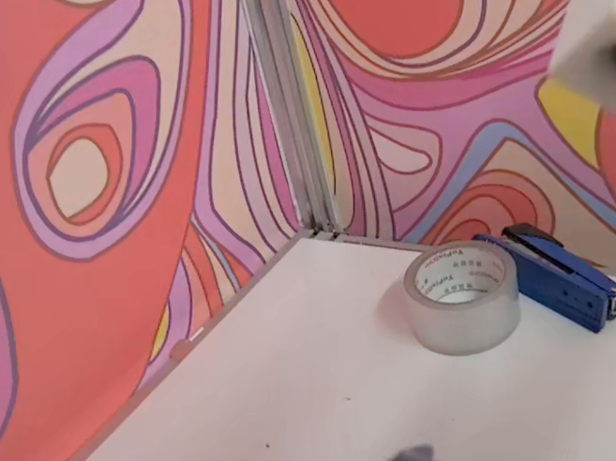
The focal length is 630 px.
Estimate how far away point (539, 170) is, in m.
0.644
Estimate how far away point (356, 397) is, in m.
0.514
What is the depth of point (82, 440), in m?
0.557
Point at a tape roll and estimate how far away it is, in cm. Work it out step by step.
Position in the image: (465, 275)
Endpoints: (406, 304), (518, 292)
Apparent size = sqrt((518 - 406)^2 + (304 - 292)^2) = 113 px
True size ≈ 9.3 cm
Depth = focal length * true size / apparent size = 630 * 9.3 / 113 = 51.8 cm
